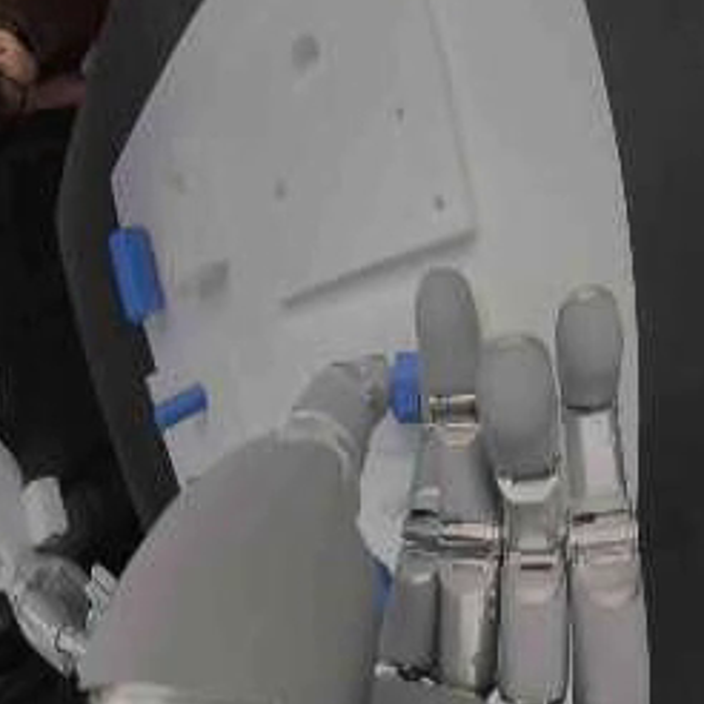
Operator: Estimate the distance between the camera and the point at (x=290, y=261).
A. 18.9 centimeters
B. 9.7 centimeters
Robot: A
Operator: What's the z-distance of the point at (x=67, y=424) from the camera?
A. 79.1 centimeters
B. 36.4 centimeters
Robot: A
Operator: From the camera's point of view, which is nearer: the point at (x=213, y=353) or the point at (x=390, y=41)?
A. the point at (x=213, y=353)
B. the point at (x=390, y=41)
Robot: B
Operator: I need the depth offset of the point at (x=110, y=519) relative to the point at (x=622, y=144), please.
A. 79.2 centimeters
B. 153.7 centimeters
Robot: A
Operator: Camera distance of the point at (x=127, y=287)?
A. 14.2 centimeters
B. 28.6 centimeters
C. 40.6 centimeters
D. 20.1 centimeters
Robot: B
